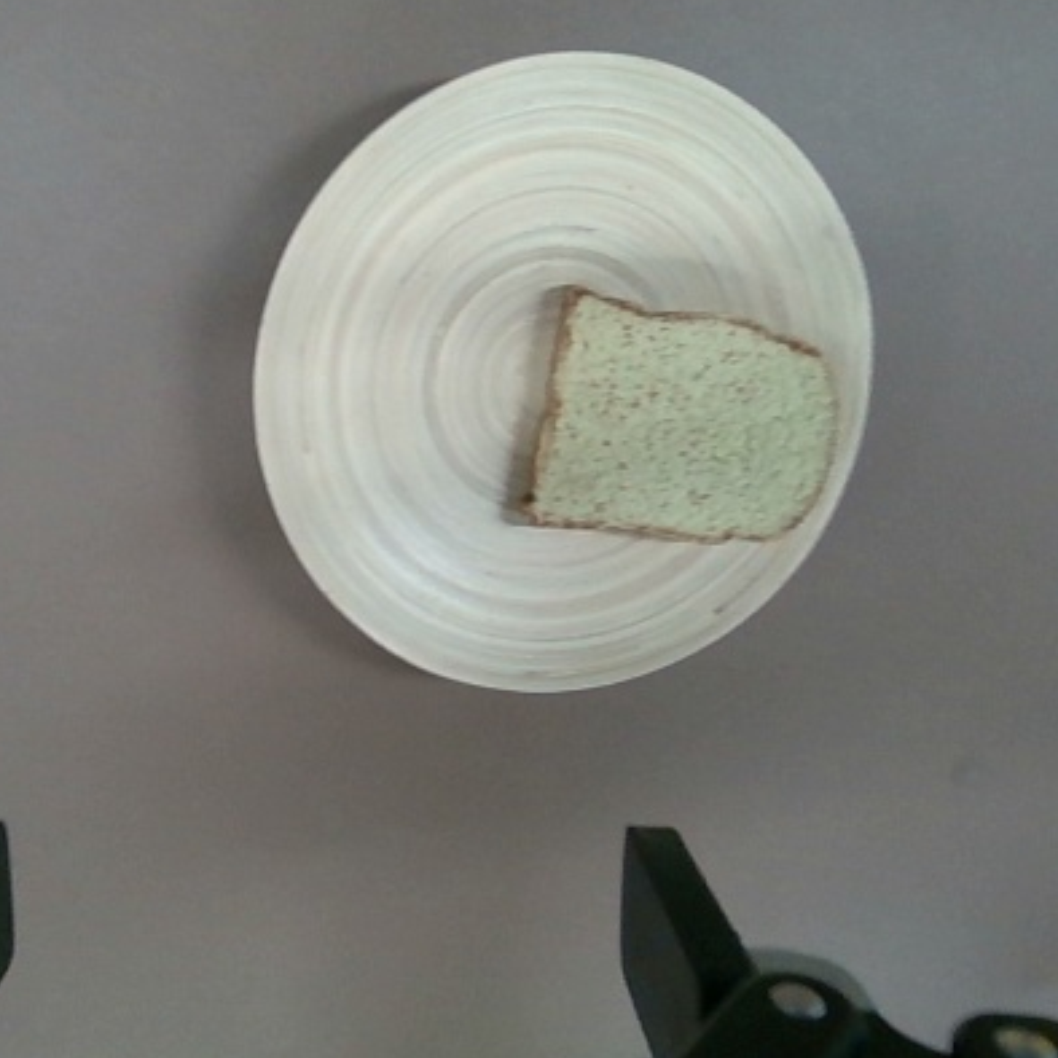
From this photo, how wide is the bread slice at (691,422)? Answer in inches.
about 5.6in
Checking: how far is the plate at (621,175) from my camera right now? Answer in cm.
about 48.7cm
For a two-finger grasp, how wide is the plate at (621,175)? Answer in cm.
about 29.9cm
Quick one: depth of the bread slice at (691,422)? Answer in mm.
about 507mm
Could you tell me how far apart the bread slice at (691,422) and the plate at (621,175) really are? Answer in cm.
about 12.3cm
